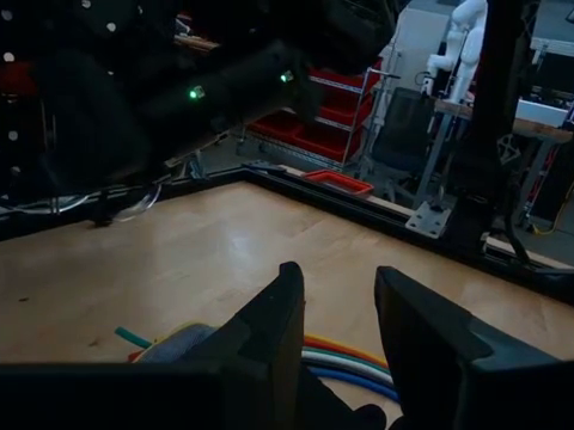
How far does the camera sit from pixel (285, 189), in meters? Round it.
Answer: 0.65 m
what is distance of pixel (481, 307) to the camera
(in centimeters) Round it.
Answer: 42 cm
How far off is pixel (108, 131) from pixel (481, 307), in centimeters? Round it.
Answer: 41 cm
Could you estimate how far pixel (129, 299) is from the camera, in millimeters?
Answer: 314 mm
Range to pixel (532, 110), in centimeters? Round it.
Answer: 210 cm
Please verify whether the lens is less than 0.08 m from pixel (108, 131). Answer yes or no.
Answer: no
